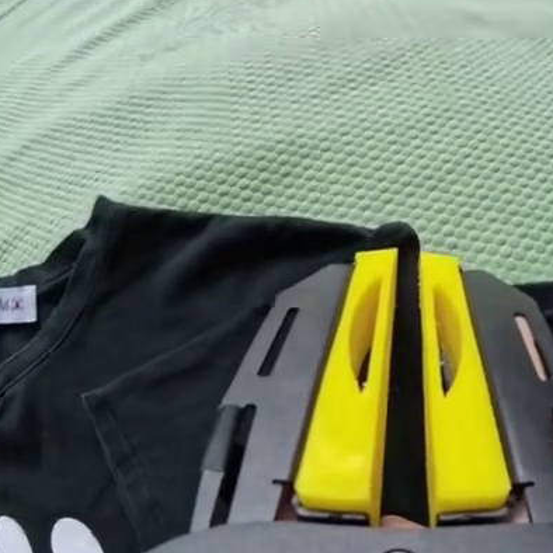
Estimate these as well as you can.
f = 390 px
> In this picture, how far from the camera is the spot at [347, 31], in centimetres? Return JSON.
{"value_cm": 25.3}
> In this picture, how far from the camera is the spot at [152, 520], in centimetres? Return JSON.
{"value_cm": 18.5}
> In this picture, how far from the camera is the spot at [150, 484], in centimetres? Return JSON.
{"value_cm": 19.0}
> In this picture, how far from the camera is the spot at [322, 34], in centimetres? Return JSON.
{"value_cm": 25.7}
